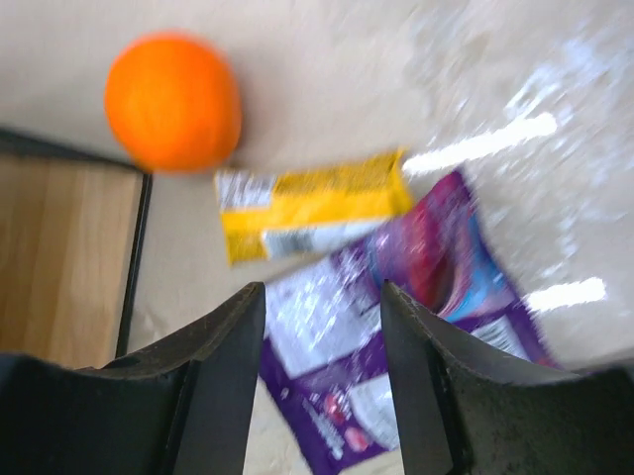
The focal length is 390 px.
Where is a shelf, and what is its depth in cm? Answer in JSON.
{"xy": [59, 257], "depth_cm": 28.8}
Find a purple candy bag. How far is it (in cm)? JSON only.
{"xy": [436, 248], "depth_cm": 19.7}
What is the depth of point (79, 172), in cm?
27.6
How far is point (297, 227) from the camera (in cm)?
22.8
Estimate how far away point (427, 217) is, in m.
0.199
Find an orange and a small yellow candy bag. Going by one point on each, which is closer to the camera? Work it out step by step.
Orange: at (172, 98), depth ≈ 19.4 cm
Small yellow candy bag: at (307, 204), depth ≈ 22.4 cm
Compare the depths: 19.4 < 22.4
Closer: orange
